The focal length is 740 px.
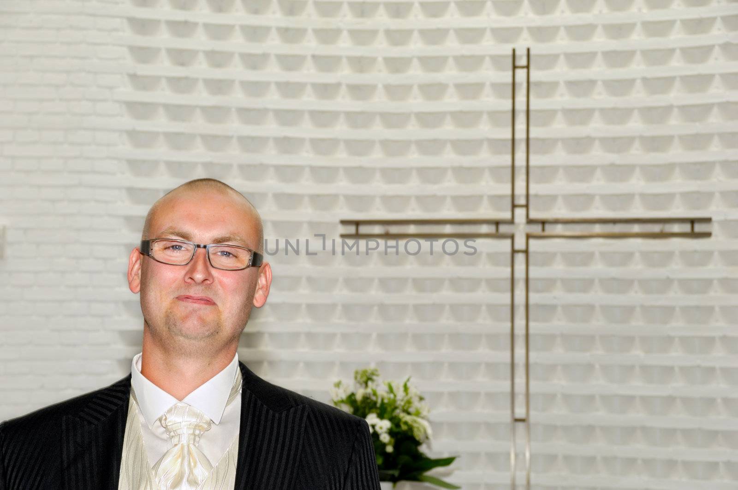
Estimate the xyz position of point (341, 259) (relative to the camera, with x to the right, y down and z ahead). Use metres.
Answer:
(-0.13, 0.07, 3.44)

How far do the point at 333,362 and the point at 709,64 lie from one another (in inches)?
84.4

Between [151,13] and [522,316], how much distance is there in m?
2.20

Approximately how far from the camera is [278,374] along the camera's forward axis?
11.2ft

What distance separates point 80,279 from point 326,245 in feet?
3.69

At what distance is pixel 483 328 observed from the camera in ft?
11.1

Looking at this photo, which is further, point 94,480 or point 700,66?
point 700,66

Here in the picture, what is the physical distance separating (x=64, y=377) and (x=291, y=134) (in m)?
1.50

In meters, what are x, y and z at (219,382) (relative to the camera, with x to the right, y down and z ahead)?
(-0.28, 0.26, 1.40)

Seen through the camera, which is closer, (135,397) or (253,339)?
(135,397)

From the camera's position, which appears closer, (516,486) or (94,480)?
(94,480)

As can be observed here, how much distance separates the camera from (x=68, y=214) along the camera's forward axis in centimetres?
338

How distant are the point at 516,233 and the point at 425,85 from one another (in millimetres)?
803

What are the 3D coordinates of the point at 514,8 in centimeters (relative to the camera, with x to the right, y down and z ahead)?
(67, -110, 346)

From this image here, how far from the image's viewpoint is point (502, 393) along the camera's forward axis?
335cm

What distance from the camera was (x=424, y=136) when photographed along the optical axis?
135 inches

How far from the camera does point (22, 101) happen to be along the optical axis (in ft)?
11.1

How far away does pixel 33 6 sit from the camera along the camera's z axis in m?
3.43

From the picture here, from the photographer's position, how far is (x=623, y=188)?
334 centimetres

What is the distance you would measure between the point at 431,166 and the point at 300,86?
717mm

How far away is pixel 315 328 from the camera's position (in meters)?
3.42
